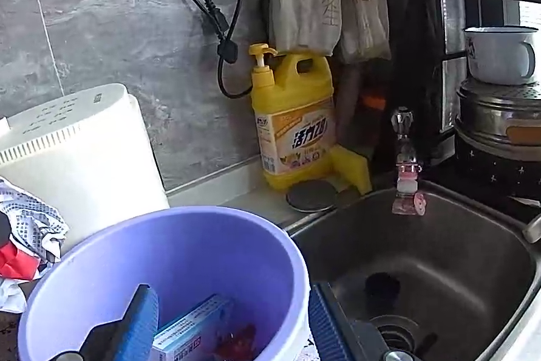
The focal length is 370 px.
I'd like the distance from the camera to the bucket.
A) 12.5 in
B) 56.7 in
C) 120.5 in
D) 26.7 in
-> A) 12.5 in
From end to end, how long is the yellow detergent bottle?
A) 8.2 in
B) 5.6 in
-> A) 8.2 in
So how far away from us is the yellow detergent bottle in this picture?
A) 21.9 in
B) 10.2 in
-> A) 21.9 in
